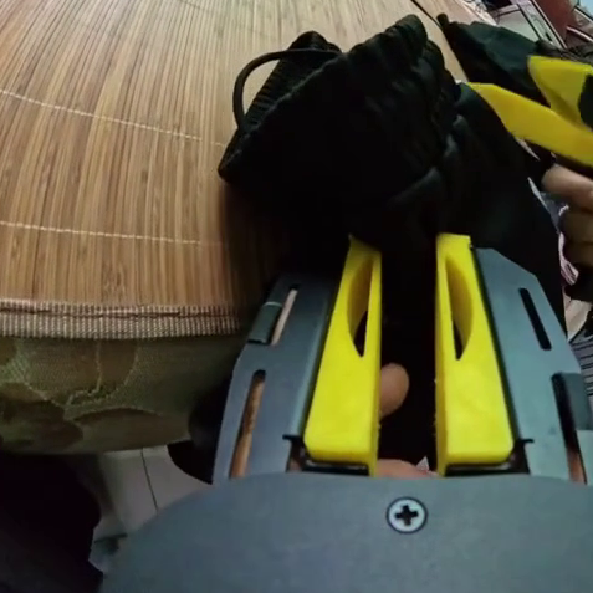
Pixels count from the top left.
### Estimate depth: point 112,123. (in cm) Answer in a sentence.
The image puts point 112,123 at a depth of 18.6 centimeters.

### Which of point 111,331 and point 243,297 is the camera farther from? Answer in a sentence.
As for point 111,331 and point 243,297, the farther away is point 243,297.

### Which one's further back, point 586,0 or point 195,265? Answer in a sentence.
Between point 195,265 and point 586,0, the one that lies farther from the camera is point 586,0.

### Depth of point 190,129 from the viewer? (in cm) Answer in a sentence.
From where the picture was taken, point 190,129 is about 21.7 centimeters away.

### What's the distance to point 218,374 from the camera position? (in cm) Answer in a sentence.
Relative to the camera, point 218,374 sits at a depth of 21.0 centimeters.

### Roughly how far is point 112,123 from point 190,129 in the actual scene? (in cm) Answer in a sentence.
Taking depth into account, point 112,123 and point 190,129 are 5.3 centimeters apart.

